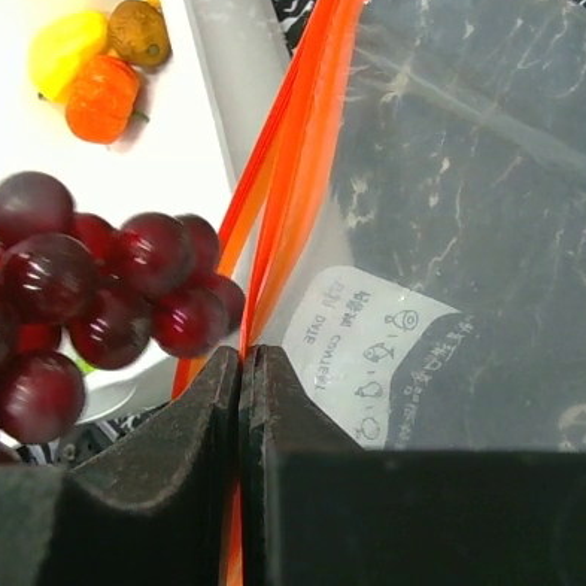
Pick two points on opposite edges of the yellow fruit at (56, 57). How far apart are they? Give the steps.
Real size ~ 8.7 cm
Edge pixels: (35, 83), (96, 12)
Apparent size = sqrt((96 - 35)**2 + (83 - 12)**2) = 94 px
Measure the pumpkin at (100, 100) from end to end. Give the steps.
Real size ~ 7.6 cm
Edge pixels: (91, 142), (111, 57)
Apparent size = sqrt((111 - 91)**2 + (142 - 57)**2) = 87 px
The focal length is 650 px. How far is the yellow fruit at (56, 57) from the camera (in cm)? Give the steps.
Depth = focal length * real size / apparent size = 650 * 8.7 / 94 = 60.2 cm
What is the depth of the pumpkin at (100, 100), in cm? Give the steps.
Depth = focal length * real size / apparent size = 650 * 7.6 / 87 = 56.8 cm
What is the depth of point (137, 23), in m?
0.547
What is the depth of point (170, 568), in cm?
6.3
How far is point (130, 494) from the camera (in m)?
0.068
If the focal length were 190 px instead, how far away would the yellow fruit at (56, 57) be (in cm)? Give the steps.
Depth = focal length * real size / apparent size = 190 * 8.7 / 94 = 17.6 cm
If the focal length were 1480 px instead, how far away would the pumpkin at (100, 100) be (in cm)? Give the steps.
Depth = focal length * real size / apparent size = 1480 * 7.6 / 87 = 129.3 cm
